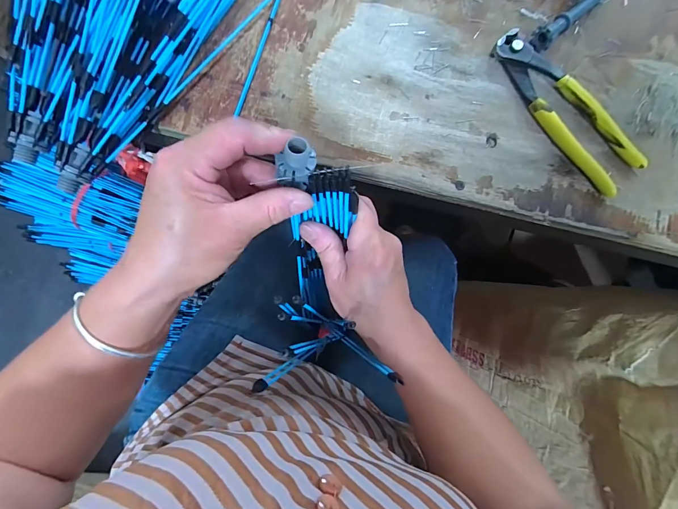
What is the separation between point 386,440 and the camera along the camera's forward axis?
0.297m

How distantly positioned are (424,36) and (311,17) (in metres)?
0.103

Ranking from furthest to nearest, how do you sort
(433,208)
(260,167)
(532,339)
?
(433,208) > (532,339) > (260,167)

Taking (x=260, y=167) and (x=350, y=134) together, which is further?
(x=350, y=134)

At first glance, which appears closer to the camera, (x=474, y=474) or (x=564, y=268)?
(x=474, y=474)

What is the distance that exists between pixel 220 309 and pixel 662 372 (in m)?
0.461

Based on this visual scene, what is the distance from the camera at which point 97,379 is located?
20.2cm

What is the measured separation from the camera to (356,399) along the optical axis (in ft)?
1.199

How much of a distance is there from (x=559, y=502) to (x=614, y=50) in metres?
0.390

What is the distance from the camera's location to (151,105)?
0.269m

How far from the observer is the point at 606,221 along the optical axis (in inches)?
11.94

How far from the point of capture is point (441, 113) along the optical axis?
0.304m

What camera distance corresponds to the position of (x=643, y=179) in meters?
0.311

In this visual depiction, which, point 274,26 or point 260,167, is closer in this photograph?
point 260,167

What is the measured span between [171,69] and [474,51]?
0.262 metres

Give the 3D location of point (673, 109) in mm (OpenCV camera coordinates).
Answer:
(316, -137, 323)

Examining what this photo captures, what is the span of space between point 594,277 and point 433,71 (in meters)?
0.683

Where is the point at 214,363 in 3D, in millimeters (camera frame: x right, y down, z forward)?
(-137, 120, 376)

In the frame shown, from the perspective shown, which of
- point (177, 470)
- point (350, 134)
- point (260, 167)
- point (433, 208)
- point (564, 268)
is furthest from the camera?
point (433, 208)

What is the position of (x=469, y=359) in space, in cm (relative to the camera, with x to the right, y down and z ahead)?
(26.3, 21.1, 69.1)

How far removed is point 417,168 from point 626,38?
24.5 centimetres

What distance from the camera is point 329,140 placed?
29.3 cm

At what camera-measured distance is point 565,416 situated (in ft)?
1.519
